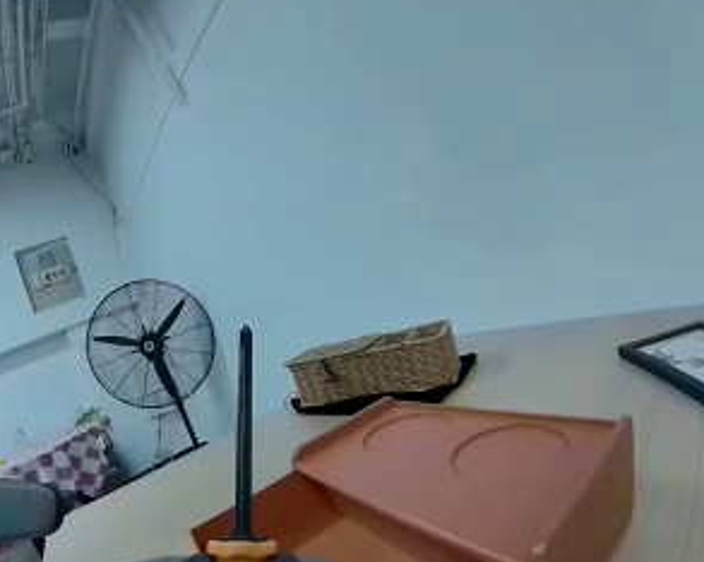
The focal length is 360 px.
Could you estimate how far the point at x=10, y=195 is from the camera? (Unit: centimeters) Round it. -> 233 centimeters or so.
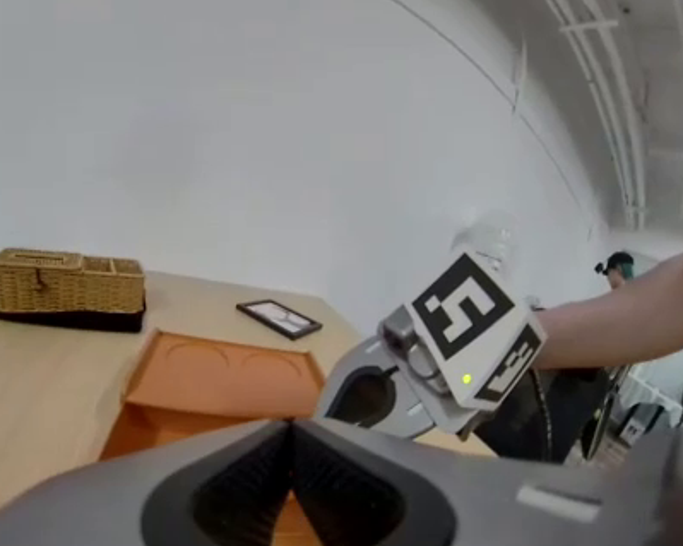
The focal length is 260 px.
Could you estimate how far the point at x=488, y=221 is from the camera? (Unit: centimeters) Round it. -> 128 centimeters or so.
